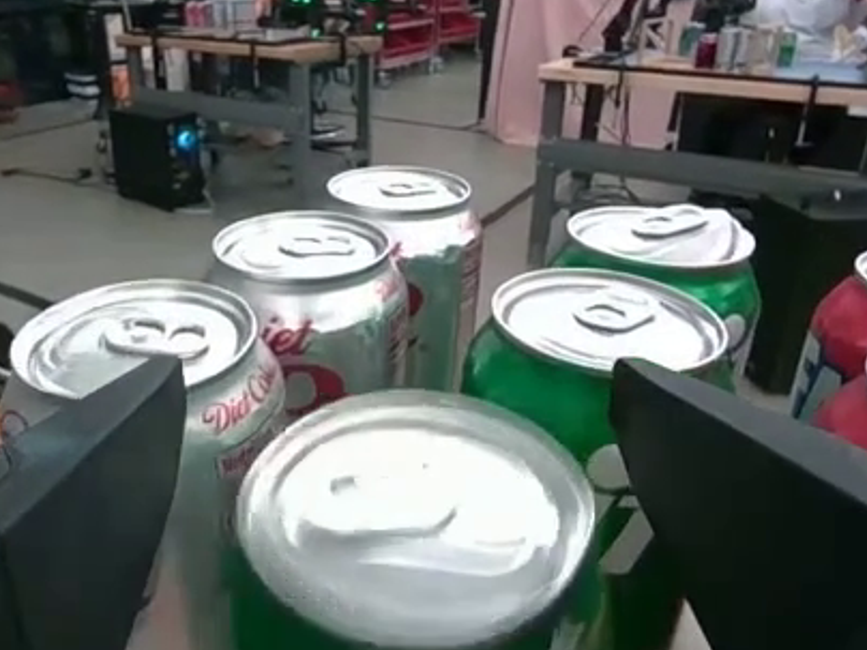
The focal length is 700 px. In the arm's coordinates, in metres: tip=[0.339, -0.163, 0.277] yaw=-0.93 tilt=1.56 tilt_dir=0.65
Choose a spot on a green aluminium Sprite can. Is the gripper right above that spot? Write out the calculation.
Green aluminium Sprite can: pixel (419, 520)
Spot straight below the gripper: (416, 475)
Gap right in the picture ~ 0.000 m
Gap up in the picture ~ -0.009 m
Picture right, in the arm's axes = (cos(yaw), sin(yaw)) = (cos(-0.93), sin(-0.93)) = (0.598, -0.802)
Picture up, in the arm's axes = (-sin(yaw), cos(yaw)) = (0.802, 0.598)
Move = gap right * picture right + gap up * picture up = 0.000 * (0.598, -0.802) + (-0.009) * (0.802, 0.598) = (-0.007, -0.005) m
New position = tip + move = (0.339, -0.163) + (-0.007, -0.005) = (0.332, -0.168) m
Length of the move = sqrt((-0.007)**2 + (-0.005)**2) = 0.009 m
Lined up (within 0.02 m)? 0.009 < 0.02, so yes
